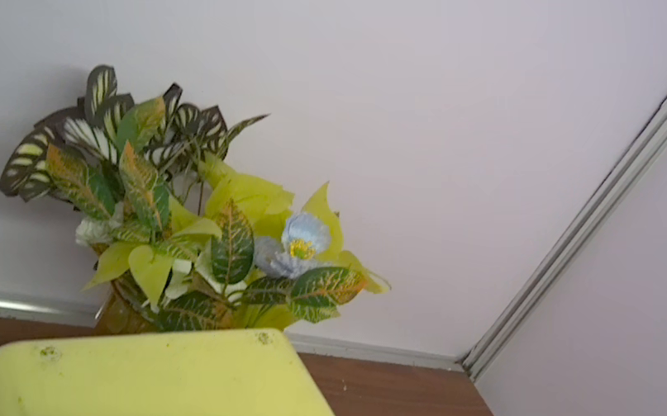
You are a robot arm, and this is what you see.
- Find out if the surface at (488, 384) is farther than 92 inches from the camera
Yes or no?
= no
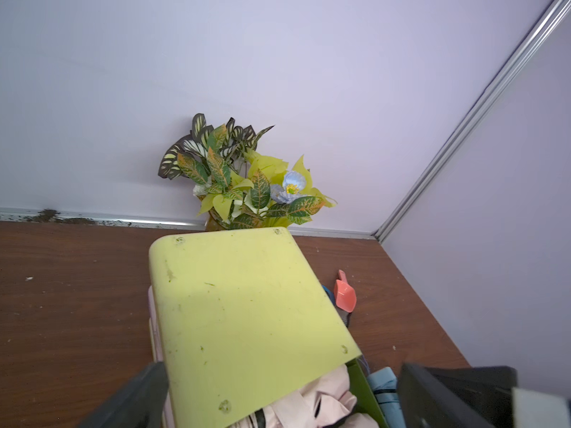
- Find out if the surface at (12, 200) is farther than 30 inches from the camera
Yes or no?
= no
